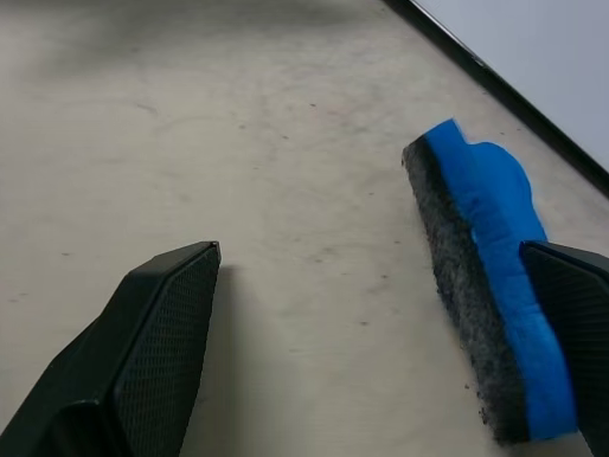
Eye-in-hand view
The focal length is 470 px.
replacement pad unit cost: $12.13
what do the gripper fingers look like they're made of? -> textured rubber or plastic
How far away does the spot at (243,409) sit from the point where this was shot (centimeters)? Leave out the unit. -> 9.2
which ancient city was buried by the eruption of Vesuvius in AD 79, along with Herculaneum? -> Pompeii
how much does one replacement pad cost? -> A replacement pad costs $12.13.
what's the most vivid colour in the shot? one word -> blue
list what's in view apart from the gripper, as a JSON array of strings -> ["eraser", "scuffed pale surface", "white panel with dark edge"]
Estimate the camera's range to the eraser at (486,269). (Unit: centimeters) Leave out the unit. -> 9.5
